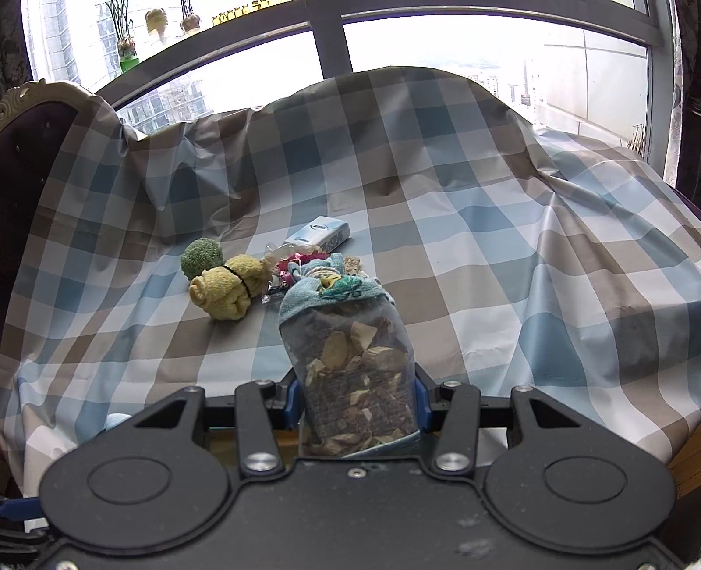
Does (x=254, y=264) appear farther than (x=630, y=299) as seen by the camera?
Yes

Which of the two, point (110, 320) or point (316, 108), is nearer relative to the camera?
point (110, 320)

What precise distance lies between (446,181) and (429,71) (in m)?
0.25

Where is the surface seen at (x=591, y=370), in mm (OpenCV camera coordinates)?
(197, 70, 223)

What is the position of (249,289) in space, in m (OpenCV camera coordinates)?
(-0.126, 0.001, 0.361)

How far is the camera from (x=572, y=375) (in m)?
0.20

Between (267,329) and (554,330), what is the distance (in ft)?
0.89

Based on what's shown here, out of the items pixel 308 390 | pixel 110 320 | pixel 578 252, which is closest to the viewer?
pixel 308 390

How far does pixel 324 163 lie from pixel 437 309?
0.38 meters

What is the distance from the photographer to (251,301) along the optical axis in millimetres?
375

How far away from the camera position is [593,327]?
249 millimetres

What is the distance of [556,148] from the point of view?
487 mm

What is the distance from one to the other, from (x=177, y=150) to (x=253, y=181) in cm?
18.2

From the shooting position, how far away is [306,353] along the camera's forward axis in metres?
0.11

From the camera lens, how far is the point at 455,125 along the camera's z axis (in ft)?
1.74

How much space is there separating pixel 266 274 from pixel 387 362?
290mm

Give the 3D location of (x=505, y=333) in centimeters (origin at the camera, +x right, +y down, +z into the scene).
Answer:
(12.9, 4.0, 27.2)

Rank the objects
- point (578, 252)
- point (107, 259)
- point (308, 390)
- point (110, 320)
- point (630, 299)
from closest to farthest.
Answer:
1. point (308, 390)
2. point (630, 299)
3. point (578, 252)
4. point (110, 320)
5. point (107, 259)

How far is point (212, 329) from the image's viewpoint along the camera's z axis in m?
0.35

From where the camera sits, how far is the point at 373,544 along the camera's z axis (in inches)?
1.48

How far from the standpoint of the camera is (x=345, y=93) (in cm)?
53.5

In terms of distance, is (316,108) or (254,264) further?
(316,108)

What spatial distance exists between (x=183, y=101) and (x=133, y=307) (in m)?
0.64
